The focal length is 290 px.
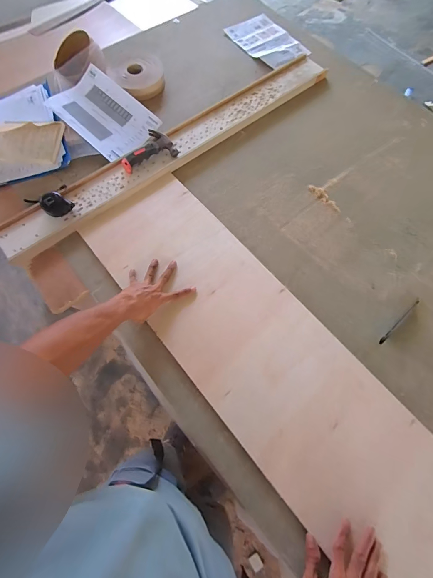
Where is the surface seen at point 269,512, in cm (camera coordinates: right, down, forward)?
(9.7, 40.5, 57.3)

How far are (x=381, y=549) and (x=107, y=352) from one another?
1.18m

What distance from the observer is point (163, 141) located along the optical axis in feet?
2.67

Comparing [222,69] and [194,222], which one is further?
[222,69]

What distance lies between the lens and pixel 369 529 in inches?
21.66

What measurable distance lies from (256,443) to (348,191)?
0.69 m

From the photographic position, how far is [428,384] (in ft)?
2.17

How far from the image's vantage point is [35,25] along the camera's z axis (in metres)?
1.89

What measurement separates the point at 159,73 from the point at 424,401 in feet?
3.84

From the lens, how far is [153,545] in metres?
0.37

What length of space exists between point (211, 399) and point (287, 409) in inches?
6.25

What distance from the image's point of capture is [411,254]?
2.495ft

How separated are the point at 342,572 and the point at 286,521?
3.94 inches

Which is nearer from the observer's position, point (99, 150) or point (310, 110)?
point (99, 150)

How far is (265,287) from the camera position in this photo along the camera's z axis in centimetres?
70.5

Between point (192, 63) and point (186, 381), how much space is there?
1.04 metres

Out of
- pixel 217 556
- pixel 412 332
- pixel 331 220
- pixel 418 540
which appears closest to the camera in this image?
pixel 217 556

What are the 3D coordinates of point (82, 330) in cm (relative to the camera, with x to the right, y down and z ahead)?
(-19.3, 5.8, 43.1)

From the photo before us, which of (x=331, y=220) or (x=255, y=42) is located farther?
(x=255, y=42)

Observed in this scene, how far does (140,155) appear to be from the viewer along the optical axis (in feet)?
2.61

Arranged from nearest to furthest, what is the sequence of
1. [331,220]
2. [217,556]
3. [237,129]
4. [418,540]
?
[217,556] → [418,540] → [331,220] → [237,129]

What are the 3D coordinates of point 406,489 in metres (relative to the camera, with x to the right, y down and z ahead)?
(0.359, 0.376, 0.593)

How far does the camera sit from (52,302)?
707 mm
